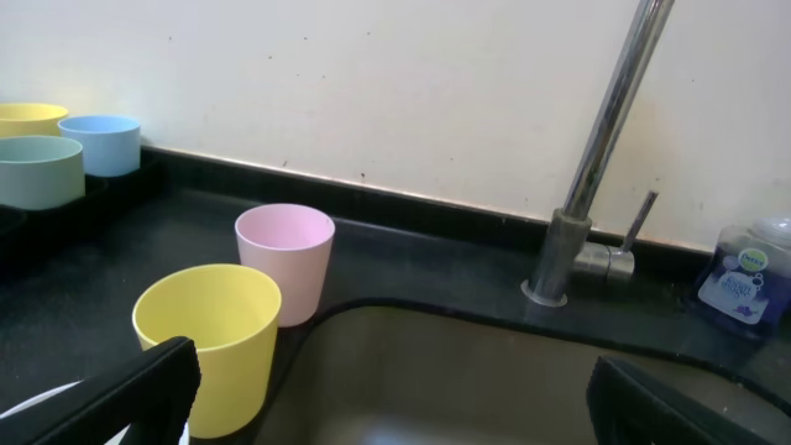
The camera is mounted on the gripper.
<question>When the green cup located at (42, 174) is spotted after the pink cup located at (284, 230) during a straight side-to-side glance across the photo, toward which side, left or right, is the glance moving?</question>
<answer>Left.</answer>
<question>If this image had been mistakenly mirrored left-to-right, on which side of the yellow cup located at (213, 303) would the green cup located at (42, 174) appear, left or right?</question>
<answer>Right.</answer>
<question>To look directly at the yellow cup located at (213, 303), should a person sharing the camera's viewpoint turn right or left?</question>
<answer>Left.</answer>
